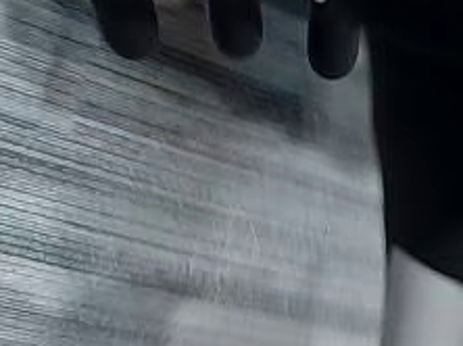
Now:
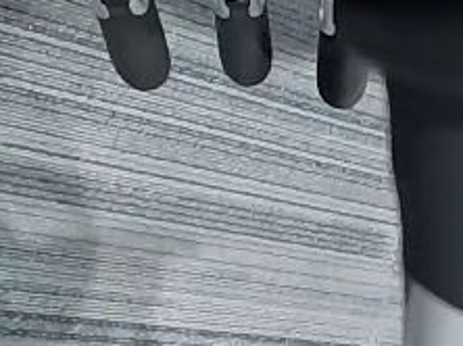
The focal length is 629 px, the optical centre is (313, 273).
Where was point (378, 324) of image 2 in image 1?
out of view
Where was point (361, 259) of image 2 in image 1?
out of view
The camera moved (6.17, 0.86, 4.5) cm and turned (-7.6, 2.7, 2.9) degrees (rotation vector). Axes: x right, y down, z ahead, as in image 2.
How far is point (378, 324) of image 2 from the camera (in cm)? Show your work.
In image 1: out of view, so can't triangulate
Depth by eye ≈ 77.2 cm
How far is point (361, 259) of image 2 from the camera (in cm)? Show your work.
In image 1: out of view, so can't triangulate
Depth by eye ≈ 74.9 cm
